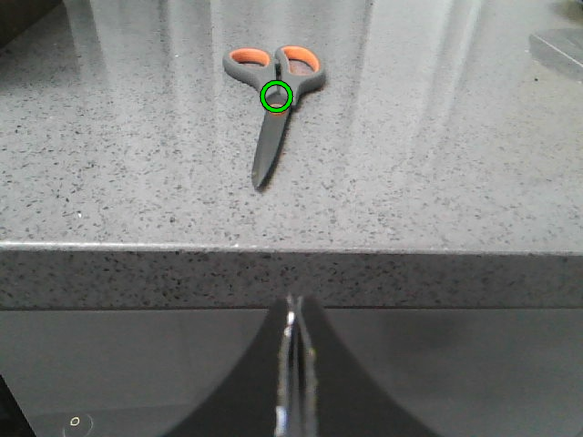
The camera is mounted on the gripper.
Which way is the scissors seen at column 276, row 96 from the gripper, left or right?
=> left
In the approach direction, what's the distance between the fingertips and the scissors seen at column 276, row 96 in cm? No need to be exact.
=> 21
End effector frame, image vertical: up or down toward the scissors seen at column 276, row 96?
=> up
